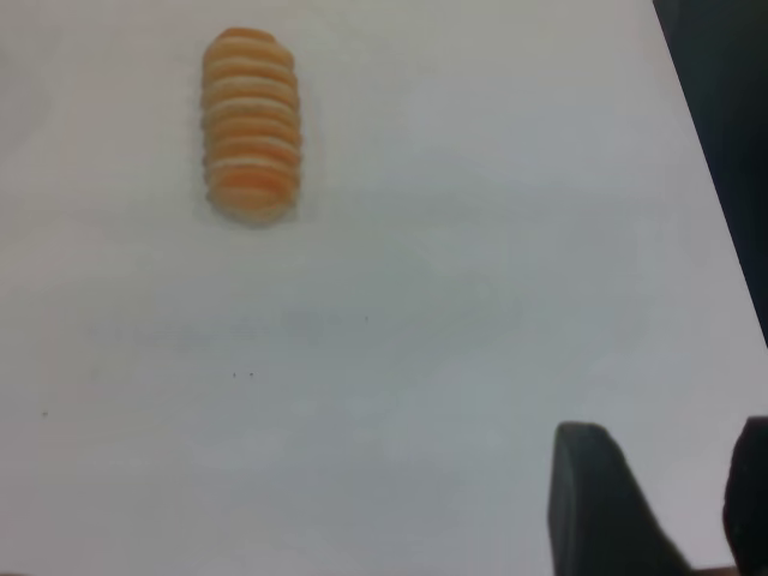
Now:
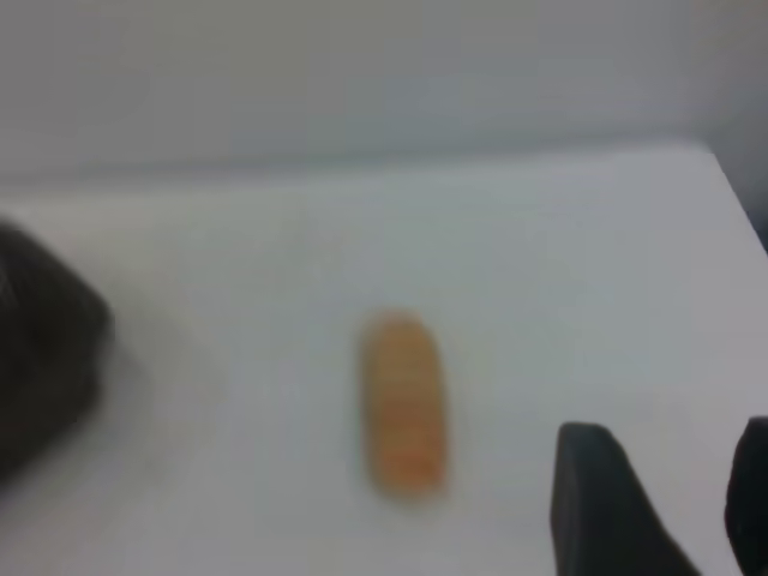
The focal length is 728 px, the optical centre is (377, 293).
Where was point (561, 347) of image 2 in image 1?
[433, 90]
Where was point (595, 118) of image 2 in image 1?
out of view
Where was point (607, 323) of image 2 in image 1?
[483, 66]
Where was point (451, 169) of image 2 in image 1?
out of view
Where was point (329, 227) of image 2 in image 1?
out of view
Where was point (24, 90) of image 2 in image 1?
out of view
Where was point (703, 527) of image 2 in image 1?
[554, 268]
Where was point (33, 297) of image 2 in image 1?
out of view
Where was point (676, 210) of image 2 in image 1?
out of view
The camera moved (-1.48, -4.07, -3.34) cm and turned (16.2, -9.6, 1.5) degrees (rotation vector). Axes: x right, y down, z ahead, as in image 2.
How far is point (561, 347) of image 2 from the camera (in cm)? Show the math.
Match in image 1: (433, 90)
Lens distortion: small
Without the rotation = (433, 90) rotated by (-16.2, 9.6, -1.5) degrees = (552, 296)
Shift in y = 296 - 347 = -51 px
Pixels from centre = 296 - 293 = 3 px
Depth = (focal length · move down - pixels from centre · move ahead) / shift = (728 · (-4.07) - 3 · (-3.34)) / (-51) = (-2962.96 - (-10.02)) / (-51) = -2952.94 / (-51) = 57.9 cm
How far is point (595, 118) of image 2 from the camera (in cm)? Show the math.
Match in image 1: out of view, so can't triangulate
Depth ≈ 70.7 cm
